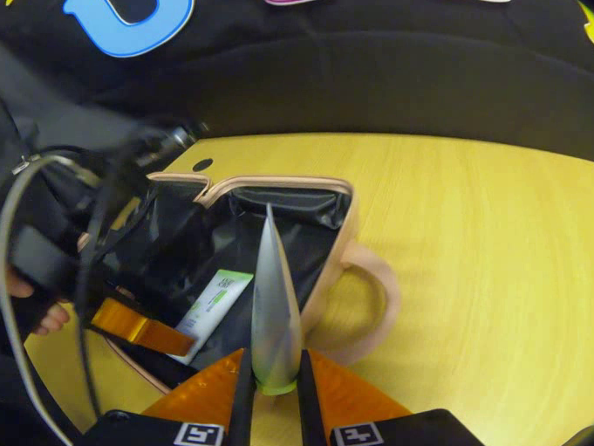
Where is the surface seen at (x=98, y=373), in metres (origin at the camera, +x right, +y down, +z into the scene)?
(-0.287, 0.254, 0.270)

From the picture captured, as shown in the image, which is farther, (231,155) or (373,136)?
(231,155)

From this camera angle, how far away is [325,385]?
10.2 cm

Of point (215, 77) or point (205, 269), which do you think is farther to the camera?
point (215, 77)

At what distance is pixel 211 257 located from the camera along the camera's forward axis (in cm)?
38.3

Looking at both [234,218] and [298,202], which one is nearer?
[298,202]

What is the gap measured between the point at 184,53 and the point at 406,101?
0.409 metres

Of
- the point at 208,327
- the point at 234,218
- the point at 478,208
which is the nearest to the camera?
the point at 208,327

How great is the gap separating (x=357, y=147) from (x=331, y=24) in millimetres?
268

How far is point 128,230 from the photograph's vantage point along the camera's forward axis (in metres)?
0.415

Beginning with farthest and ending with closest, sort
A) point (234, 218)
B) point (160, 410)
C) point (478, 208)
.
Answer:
point (234, 218) → point (478, 208) → point (160, 410)

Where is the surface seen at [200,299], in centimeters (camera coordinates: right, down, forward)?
(-11.5, 10.5, 30.7)

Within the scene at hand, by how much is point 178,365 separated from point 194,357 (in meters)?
0.021

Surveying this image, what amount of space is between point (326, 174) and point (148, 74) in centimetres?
44.4

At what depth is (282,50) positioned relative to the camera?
1.216 feet

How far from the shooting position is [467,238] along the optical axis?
312 millimetres

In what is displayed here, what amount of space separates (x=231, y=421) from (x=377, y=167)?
0.453 metres

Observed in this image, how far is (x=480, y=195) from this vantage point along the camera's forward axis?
35.4cm

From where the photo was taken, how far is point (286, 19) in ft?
1.018

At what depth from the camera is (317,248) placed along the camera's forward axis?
33.6 centimetres

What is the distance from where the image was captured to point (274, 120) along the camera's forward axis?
54.9cm

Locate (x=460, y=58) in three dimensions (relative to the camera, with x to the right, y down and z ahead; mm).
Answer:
(252, -279, 289)

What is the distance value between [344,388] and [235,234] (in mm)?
336
